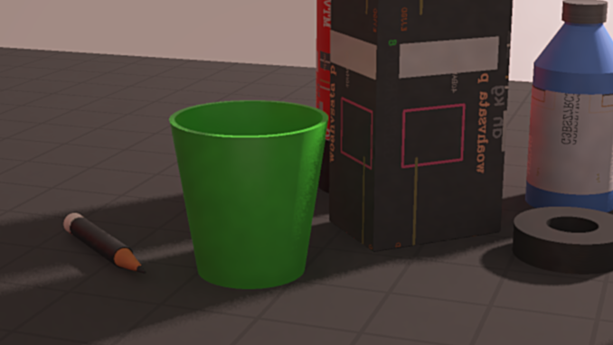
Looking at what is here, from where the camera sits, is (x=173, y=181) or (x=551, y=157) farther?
(x=173, y=181)

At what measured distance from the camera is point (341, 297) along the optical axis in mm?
624

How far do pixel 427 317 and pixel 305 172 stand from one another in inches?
4.13

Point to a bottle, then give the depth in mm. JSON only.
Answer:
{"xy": [577, 113], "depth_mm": 745}

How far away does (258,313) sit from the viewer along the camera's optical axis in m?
0.603

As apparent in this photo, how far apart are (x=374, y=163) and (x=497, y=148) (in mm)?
88

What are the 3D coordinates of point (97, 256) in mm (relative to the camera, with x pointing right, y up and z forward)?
(-129, -52, 686)

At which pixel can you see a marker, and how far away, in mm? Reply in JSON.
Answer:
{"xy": [102, 242], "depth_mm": 677}

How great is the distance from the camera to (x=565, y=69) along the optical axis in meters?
0.741

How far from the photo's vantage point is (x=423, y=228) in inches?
27.73

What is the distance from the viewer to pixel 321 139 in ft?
2.063

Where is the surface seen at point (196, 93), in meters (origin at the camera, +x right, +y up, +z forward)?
(-0.112, 0.081, 1.140)

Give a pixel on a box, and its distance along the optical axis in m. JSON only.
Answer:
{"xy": [419, 104], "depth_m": 0.679}

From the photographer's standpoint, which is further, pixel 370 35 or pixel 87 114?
pixel 87 114

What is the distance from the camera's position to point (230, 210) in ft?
2.023

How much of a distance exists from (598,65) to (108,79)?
24.42 inches

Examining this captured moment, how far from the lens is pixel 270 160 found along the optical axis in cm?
60.5

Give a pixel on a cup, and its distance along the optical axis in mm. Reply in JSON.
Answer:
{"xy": [249, 187], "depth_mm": 610}

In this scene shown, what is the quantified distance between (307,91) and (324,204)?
37.7 centimetres

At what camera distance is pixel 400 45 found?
2.177 feet
